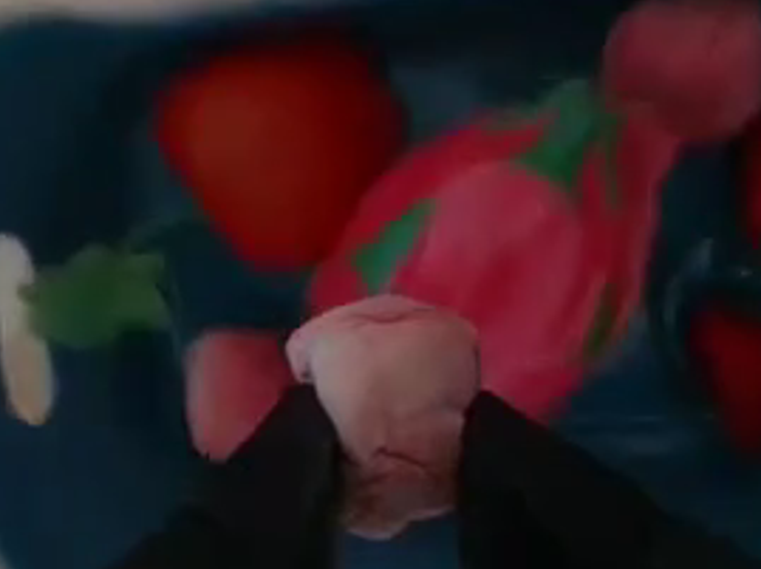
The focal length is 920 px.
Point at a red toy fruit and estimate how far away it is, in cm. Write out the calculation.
Location: (278, 117)
Edge pixels: (199, 202), (379, 79)
Apparent size = √((379 - 199)² + (202 - 79)²) = 218 px
Real size ≈ 3.8 cm
Depth = focal length × real size / apparent size = 920 × 3.8 / 218 = 16.0 cm
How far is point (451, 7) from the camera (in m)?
0.148
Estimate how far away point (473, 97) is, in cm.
17.0
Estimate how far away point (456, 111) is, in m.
0.172
